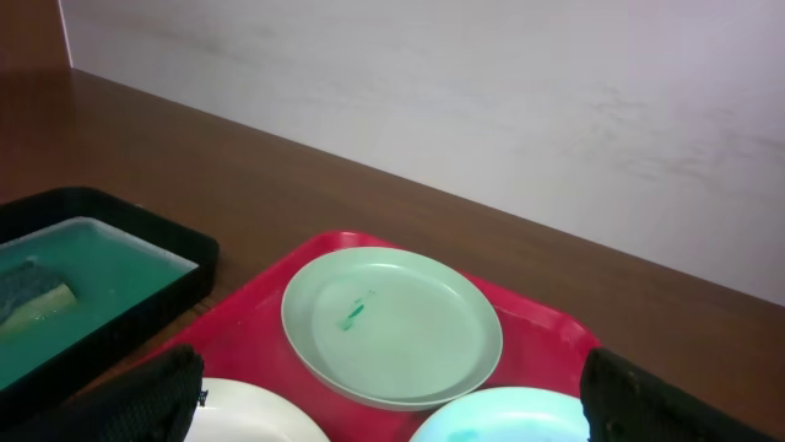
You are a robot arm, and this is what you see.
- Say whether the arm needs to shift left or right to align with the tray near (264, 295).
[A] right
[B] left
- B
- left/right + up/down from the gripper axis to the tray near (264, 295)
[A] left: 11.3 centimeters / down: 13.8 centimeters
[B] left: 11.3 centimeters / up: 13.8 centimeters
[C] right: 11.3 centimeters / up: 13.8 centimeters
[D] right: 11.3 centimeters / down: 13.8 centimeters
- A
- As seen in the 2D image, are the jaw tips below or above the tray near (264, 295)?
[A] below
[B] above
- A
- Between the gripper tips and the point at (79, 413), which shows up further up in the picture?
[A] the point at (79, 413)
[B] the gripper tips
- B
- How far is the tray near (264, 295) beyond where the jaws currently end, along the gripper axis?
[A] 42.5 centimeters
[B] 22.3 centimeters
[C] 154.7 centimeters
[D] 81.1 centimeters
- B
